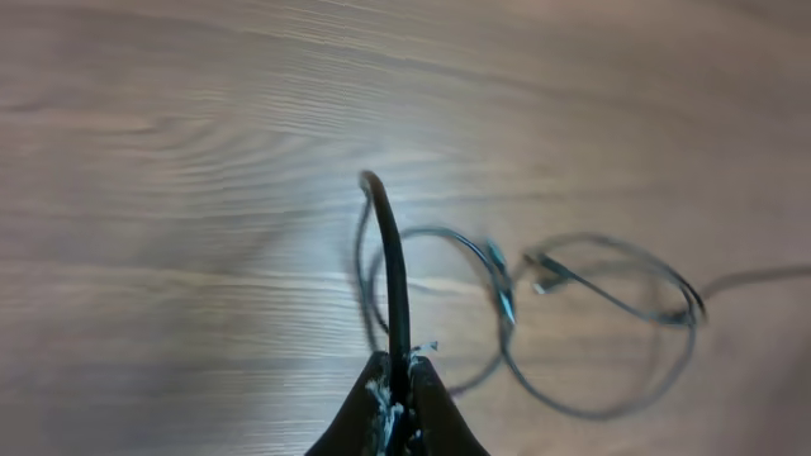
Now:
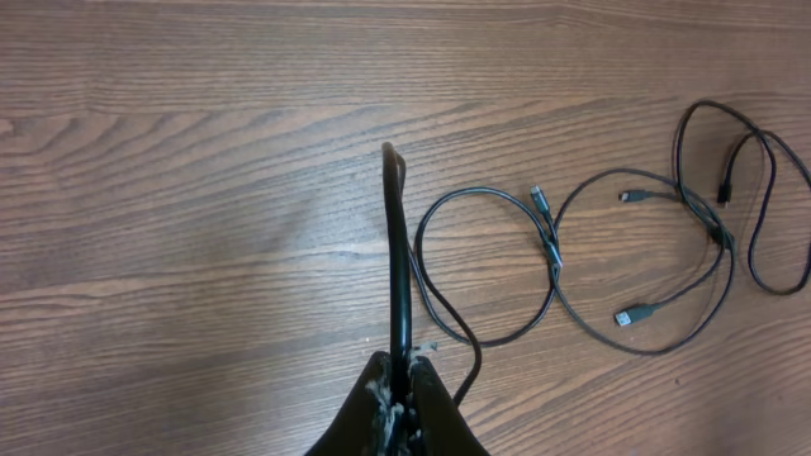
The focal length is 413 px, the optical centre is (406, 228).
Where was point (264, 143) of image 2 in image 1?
[360, 174]
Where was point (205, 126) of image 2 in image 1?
[314, 150]
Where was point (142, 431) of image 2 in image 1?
[204, 418]
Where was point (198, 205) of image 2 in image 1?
[294, 219]
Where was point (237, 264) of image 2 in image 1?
[317, 278]
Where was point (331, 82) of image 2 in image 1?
[426, 131]
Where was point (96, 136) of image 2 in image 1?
[222, 143]
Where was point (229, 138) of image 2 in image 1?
[332, 165]
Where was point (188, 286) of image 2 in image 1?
[271, 291]
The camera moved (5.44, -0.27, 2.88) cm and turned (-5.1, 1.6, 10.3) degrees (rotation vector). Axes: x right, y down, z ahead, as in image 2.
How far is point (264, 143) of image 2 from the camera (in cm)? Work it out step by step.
Same point in image 1: (360, 174)
Lens distortion: small
Without the rotation = (360, 174) rotated by (5.1, -1.6, -10.3) degrees = (335, 146)
Shift in x = 335 - 264 = 71 px
Pixels from centre = 335 - 406 = -71 px
Depth = (focal length * move right - pixels from centre * move ahead) / shift = (413 * 5.44 - (-71) * 2.88) / 71 = (2246.72 - (-204.48)) / 71 = 2451.2 / 71 = 34.5 cm
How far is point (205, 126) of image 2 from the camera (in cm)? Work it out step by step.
Same point in image 1: (314, 150)
Lens distortion: small
Without the rotation = (314, 150) rotated by (5.1, -1.6, -10.3) degrees = (284, 130)
Shift in x = 284 - 205 = 79 px
Pixels from centre = 284 - 406 = -122 px
Depth = (focal length * move right - pixels from centre * move ahead) / shift = (413 * 5.44 - (-122) * 2.88) / 79 = (2246.72 - (-351.36)) / 79 = 2598.08 / 79 = 32.9 cm
